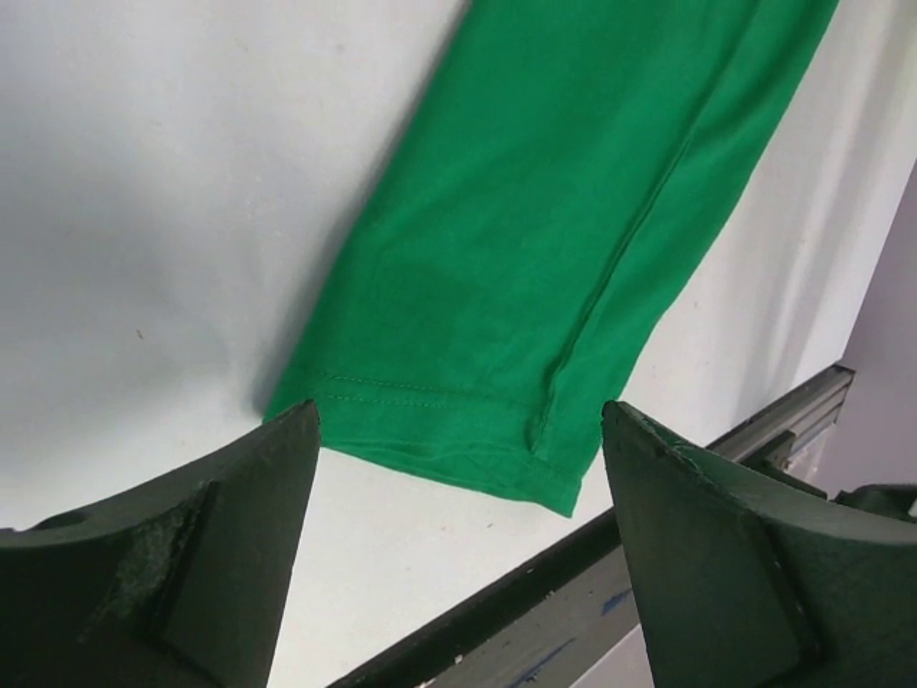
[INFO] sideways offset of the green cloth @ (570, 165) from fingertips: right by 4.5 centimeters
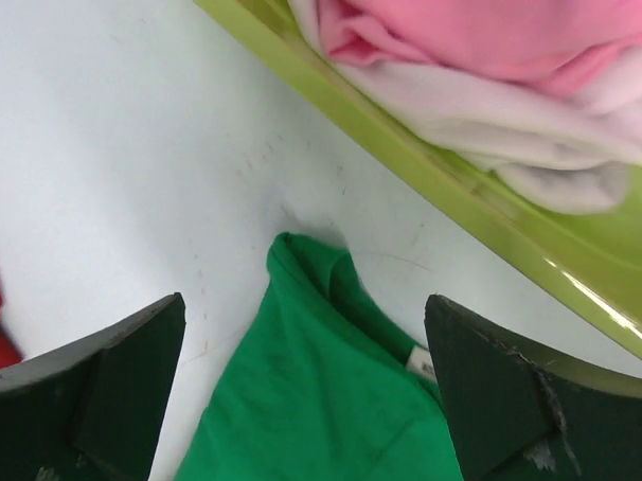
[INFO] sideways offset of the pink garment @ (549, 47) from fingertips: right by 7.6 centimeters
